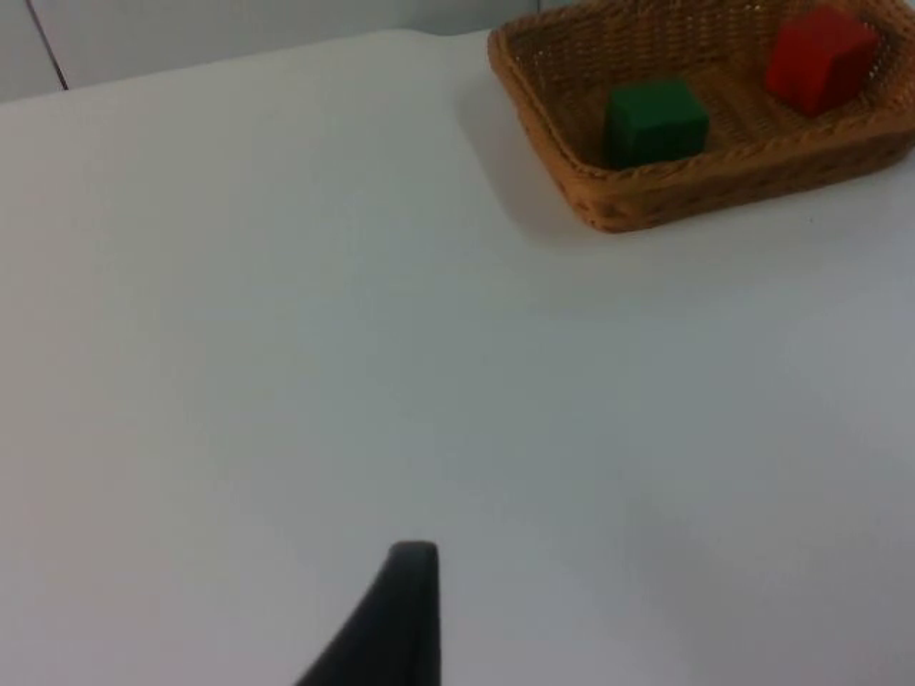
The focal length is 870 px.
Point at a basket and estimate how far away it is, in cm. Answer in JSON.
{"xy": [558, 60], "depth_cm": 64.0}
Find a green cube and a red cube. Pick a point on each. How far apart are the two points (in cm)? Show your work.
Green cube: at (655, 122), depth ~ 54.7 cm
Red cube: at (824, 53), depth ~ 59.1 cm
Difference in the image plane ~ 13.4 cm
Depth difference = 59.1 - 54.7 = 4.4 cm
Straight-line distance = sqrt(difference in the image plane**2 + depth difference**2) = sqrt(13.4**2 + 4.4**2) = 14.1 cm
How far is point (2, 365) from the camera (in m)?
0.513
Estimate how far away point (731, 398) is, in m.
0.488
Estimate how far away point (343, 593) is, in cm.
41.8
